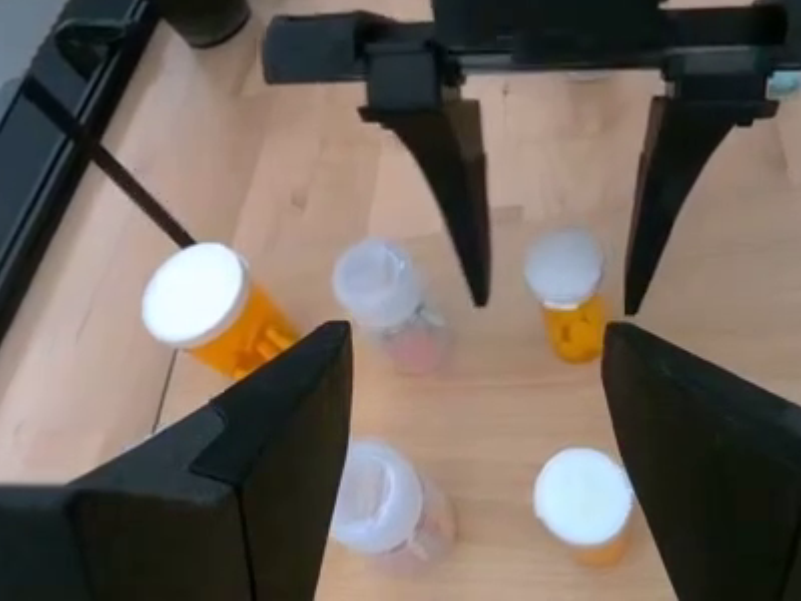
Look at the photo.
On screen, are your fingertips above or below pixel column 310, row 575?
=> above
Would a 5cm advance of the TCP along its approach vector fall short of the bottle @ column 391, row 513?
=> yep
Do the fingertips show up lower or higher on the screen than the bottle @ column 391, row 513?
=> higher
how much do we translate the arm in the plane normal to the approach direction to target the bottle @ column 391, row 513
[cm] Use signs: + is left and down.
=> 1.9, 8.8
